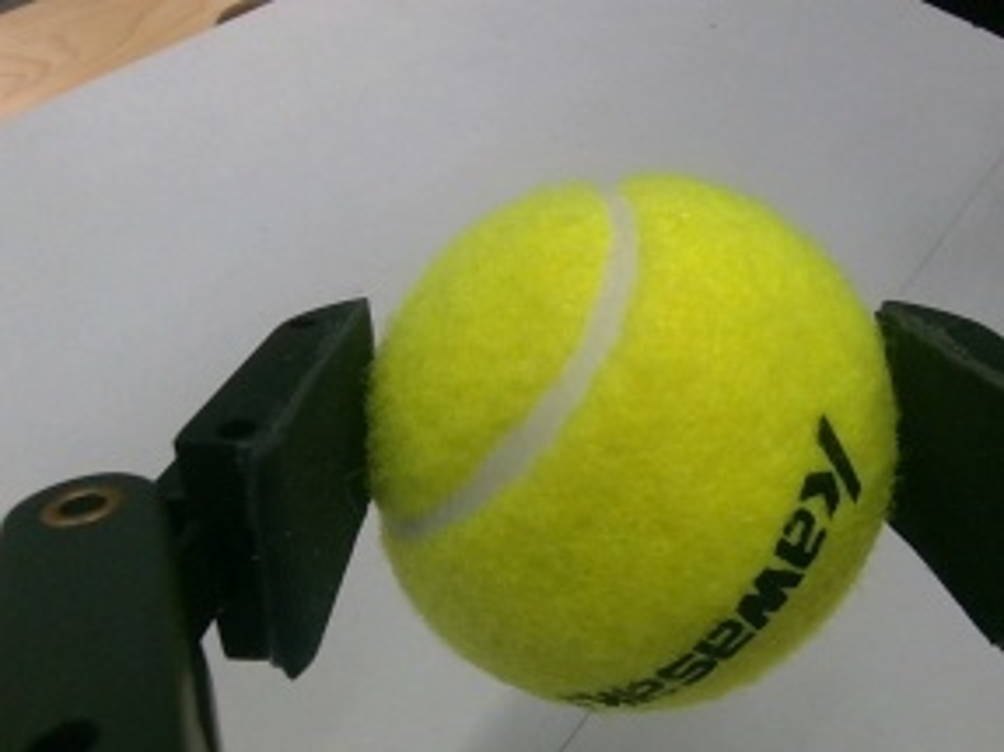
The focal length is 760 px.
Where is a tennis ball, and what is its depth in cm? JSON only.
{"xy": [631, 414], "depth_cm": 7.8}
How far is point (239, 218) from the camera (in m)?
0.269
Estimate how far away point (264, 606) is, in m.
0.079
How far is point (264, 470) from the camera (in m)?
0.074
